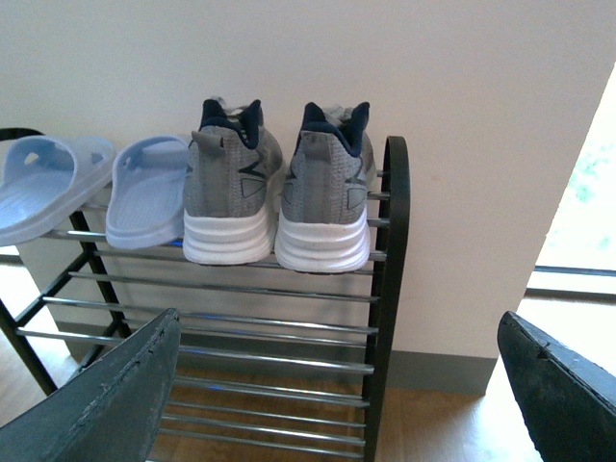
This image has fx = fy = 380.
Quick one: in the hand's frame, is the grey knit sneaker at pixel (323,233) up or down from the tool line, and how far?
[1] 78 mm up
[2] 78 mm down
2

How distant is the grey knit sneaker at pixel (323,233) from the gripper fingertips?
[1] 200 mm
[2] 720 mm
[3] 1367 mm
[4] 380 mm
1

